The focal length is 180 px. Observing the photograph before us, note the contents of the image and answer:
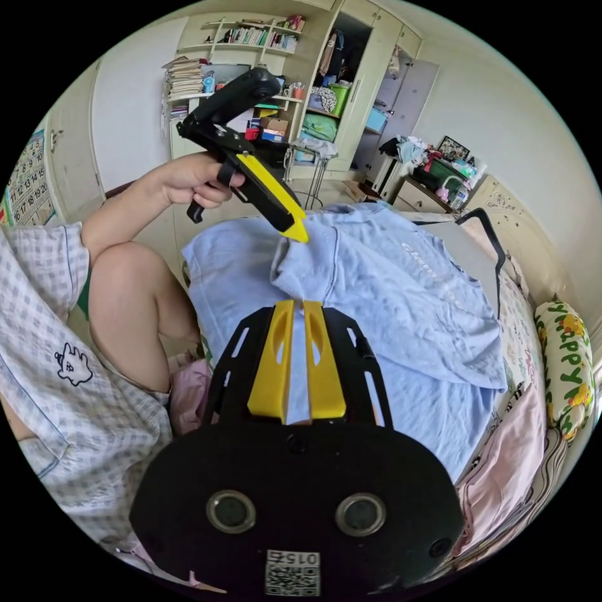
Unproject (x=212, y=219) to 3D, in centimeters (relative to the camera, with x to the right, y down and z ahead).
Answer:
(-61.1, -57.0, 108.3)

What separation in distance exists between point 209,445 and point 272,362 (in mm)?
42

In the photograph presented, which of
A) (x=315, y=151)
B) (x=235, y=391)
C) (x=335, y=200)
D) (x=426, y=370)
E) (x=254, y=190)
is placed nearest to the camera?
(x=235, y=391)

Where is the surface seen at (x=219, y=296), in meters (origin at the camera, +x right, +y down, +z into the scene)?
(-0.100, -0.005, 0.206)

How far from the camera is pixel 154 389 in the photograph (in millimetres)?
271

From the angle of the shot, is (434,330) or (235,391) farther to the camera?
(434,330)

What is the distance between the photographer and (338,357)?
7.8cm

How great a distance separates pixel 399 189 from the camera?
4.810ft

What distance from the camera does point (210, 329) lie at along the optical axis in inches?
7.45

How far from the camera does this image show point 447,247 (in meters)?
0.543

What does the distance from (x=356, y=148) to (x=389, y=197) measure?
0.864m

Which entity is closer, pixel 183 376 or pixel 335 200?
pixel 183 376

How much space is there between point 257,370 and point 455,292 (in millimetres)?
512

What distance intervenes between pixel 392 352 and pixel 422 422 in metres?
0.110

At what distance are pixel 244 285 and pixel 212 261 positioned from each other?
6.8cm

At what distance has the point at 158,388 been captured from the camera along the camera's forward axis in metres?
0.284

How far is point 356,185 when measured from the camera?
5.734ft

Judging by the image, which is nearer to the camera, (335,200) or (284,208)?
(284,208)

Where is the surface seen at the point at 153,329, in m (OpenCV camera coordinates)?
(-0.274, 0.053, 0.262)

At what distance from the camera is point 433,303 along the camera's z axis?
0.302m

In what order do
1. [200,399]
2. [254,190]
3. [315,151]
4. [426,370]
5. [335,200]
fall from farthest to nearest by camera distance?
1. [335,200]
2. [315,151]
3. [200,399]
4. [426,370]
5. [254,190]

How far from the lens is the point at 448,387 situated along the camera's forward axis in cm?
20.8

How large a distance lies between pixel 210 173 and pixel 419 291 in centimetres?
38.0
